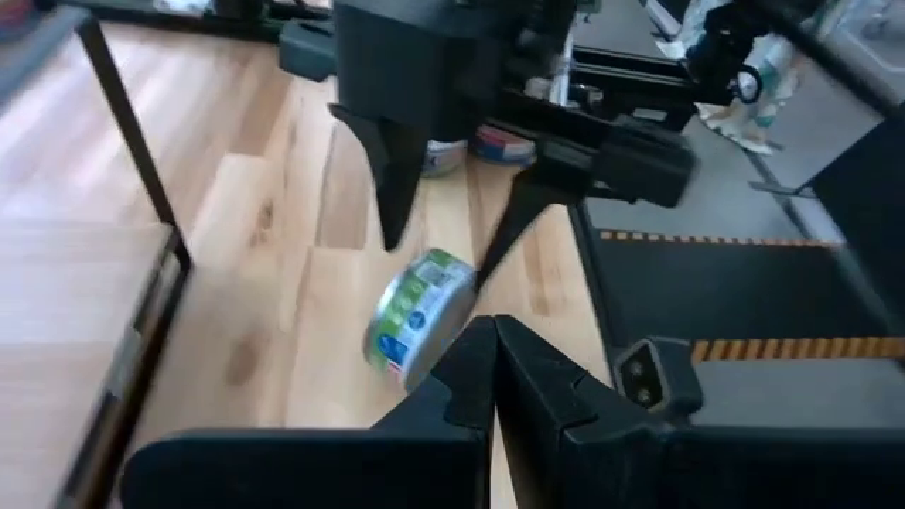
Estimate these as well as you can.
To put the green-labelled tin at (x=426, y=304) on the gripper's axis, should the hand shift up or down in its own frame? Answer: Down.
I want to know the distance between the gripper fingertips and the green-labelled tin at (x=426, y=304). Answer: 14.2 cm.
